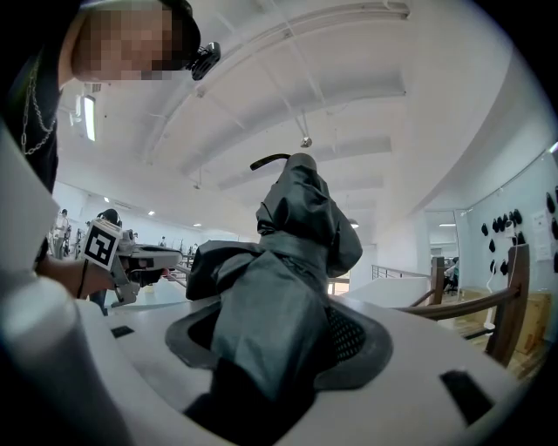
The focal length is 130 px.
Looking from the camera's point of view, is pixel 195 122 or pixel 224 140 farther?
pixel 224 140

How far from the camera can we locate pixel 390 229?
10.896 ft

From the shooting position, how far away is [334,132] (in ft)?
7.197

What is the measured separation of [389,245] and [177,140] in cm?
644.5

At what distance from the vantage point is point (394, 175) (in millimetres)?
2424

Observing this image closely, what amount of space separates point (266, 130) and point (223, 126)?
84.7 centimetres

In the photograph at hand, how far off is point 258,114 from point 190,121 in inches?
51.01

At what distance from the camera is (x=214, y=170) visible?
3548mm

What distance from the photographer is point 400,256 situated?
2.681 meters

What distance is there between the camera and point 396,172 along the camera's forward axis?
2.284 m

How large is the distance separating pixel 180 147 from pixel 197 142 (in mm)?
494

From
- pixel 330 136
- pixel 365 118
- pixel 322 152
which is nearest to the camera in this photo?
pixel 365 118

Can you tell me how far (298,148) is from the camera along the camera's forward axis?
2.789 metres

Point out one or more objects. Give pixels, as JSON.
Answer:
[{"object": "bunched fabric", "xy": [288, 288]}]

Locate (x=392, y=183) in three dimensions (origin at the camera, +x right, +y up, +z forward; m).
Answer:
(2.842, 1.028, 2.618)

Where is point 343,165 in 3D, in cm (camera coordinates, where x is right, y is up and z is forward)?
(167.5, 153.7, 304.2)

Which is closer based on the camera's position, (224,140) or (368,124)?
(368,124)

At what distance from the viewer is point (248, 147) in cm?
275.4
